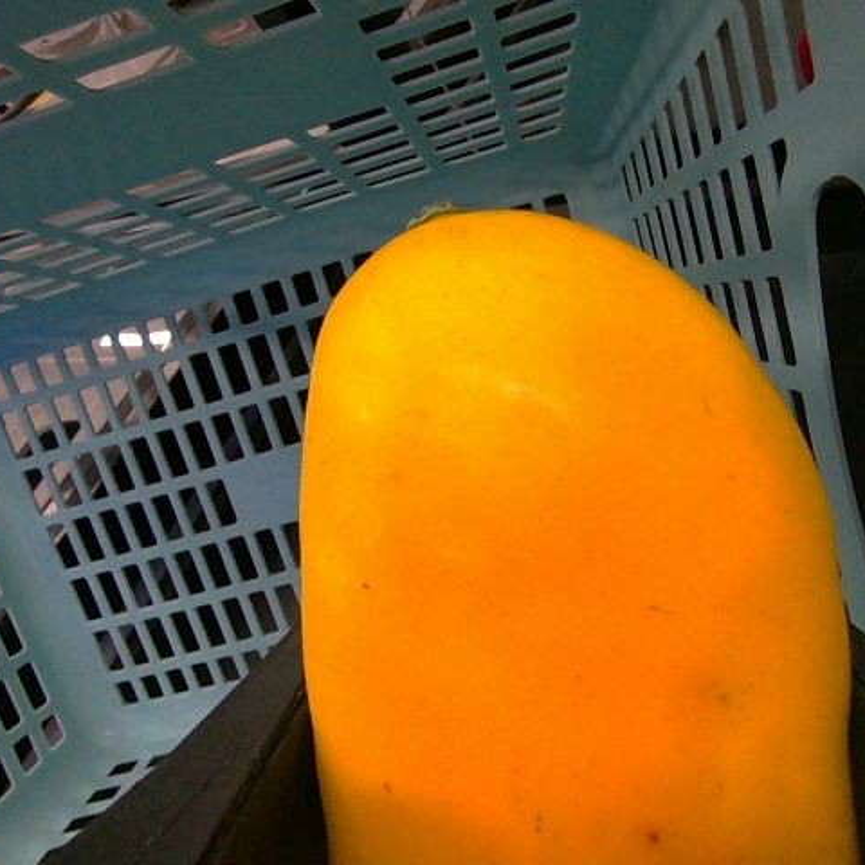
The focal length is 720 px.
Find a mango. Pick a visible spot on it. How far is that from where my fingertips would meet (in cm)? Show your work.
Where the fingertips would meet: pixel (552, 602), depth ~ 10.0 cm
Mango: pixel (577, 543), depth ~ 6.6 cm
Forward = object depth - fingertip depth = 6.6 - 10.0 = -3.4 cm
Right of the fingertips ~ 0.0 cm
Down from the fingertips ~ -1.3 cm
Straight-line distance = sqrt(forward**2 + right**2 + down**2) = sqrt((-3.4)**2 + 0.0**2 + (-1.3)**2) = 3.6 cm
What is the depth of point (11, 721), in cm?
31.1
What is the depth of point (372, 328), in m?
0.071
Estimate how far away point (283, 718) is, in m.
0.071
